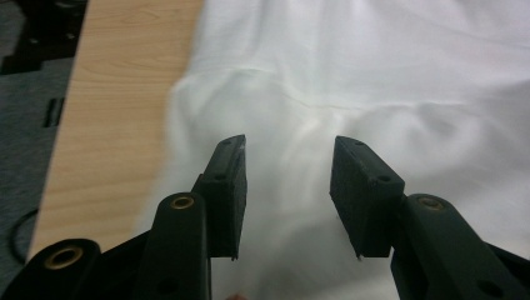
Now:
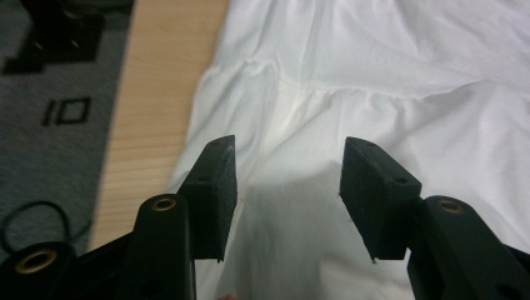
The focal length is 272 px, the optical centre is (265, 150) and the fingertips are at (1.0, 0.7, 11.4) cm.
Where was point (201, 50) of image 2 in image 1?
[174, 51]
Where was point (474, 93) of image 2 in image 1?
out of view
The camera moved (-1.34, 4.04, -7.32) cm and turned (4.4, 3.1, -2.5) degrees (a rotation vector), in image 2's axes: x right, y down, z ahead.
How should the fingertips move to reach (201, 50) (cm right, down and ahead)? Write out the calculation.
In image 1: (174, 51)
Lens distortion: small
Corrected for the turn = (174, 51) rotated by (-4.4, -3.1, 2.5) degrees = (164, 68)
Shift in x = 164 - 201 = -37 px
Pixels from centre = 164 - 265 = -101 px
Depth = (focal length * move right - pixels from centre * move ahead) / shift = (272 * (-1.34) - (-101) * (-7.32)) / (-37) = (-364.48 - 739.32) / (-37) = -1103.8 / (-37) = 29.8 cm
Right of the camera = (x - centre x) * depth / focal length = (201 - 265) * 29.8 / 272 = -7.0 cm
Down from the camera = (y - centre y) * depth / focal length = (50 - 150) * 29.8 / 272 = -11.0 cm
From the fingertips = (right, down, depth) - fingertips = (-7.0, -11.0, 29.8) - (1.0, 0.7, 11.4) = (-8.0, -11.7, 18.4) cm
Would closing now pinch that exact spot? no
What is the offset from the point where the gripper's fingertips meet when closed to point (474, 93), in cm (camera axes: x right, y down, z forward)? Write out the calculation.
In image 1: out of view, so can't triangulate
Depth ≈ 27.0 cm
Right of the camera ≈ 21.0 cm
Down from the camera ≈ -5.7 cm
From the fingertips = (right, down, depth) - fingertips = (21.0, -5.7, 27.0) - (1.0, 0.7, 11.4) = (20.0, -6.4, 15.6) cm
Would closing now pinch that exact spot? no
